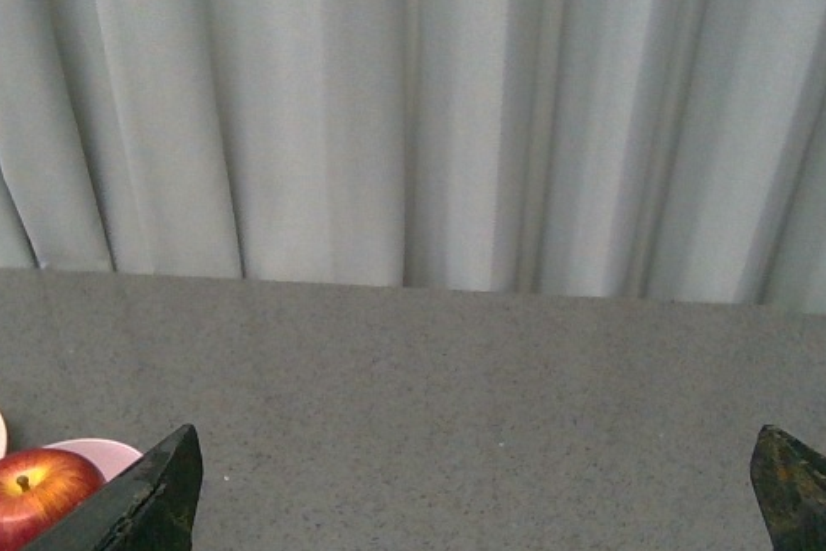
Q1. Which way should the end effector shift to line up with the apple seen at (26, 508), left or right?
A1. left

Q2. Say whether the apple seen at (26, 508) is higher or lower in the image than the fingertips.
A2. lower

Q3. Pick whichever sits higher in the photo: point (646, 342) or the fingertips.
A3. point (646, 342)

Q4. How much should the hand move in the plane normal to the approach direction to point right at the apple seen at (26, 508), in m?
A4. left by 0.213m, down by 0.209m

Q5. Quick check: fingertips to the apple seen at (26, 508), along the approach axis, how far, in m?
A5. 0.173m

